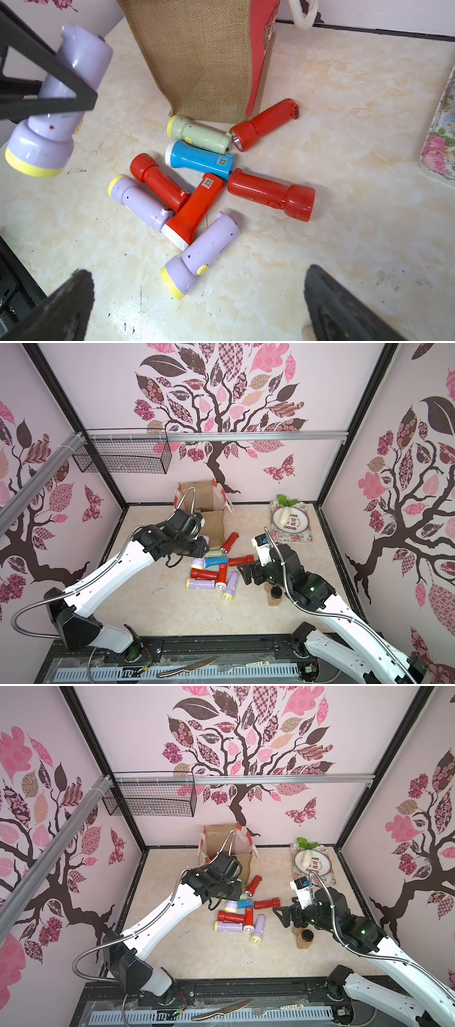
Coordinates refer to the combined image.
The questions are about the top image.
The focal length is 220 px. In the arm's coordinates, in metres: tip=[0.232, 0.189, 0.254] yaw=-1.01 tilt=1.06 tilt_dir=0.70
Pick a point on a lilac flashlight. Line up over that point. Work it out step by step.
Lilac flashlight: at (43, 140)
Where the gripper would land: (243, 301)
Gap right in the picture ≈ -0.136 m
Gap up in the picture ≈ 0.100 m
Picture right, in the arm's axes = (cos(yaw), sin(yaw)) = (cos(-1.01), sin(-1.01)) = (0.532, -0.847)
Picture up, in the arm's axes = (-sin(yaw), cos(yaw)) = (0.847, 0.532)
Move = gap right · picture right + gap up · picture up = -0.136 · (0.532, -0.847) + 0.100 · (0.847, 0.532) = (0.012, 0.168) m
Goal = tip + move = (0.232, 0.189) + (0.012, 0.168) = (0.244, 0.357) m
Length of the move = √(0.012² + 0.168²) = 0.168 m
Lined up already (within 0.02 m)? 0.168 ≥ 0.02, so no
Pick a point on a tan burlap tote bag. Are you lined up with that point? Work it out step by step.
Tan burlap tote bag: at (198, 54)
Where the gripper would land: (243, 301)
Gap right in the picture ≈ -0.024 m
Gap up in the picture ≈ 0.291 m
Picture right, in the arm's axes = (cos(yaw), sin(yaw)) = (cos(-1.01), sin(-1.01)) = (0.532, -0.847)
Picture up, in the arm's axes = (-sin(yaw), cos(yaw)) = (0.847, 0.532)
Move = gap right · picture right + gap up · picture up = -0.024 · (0.532, -0.847) + 0.291 · (0.847, 0.532) = (0.234, 0.175) m
Goal = tip + move = (0.232, 0.189) + (0.234, 0.175) = (0.466, 0.364) m
Length of the move = √(0.234² + 0.175²) = 0.292 m
Lined up (within 0.02 m)? 0.292 ≥ 0.02, so no
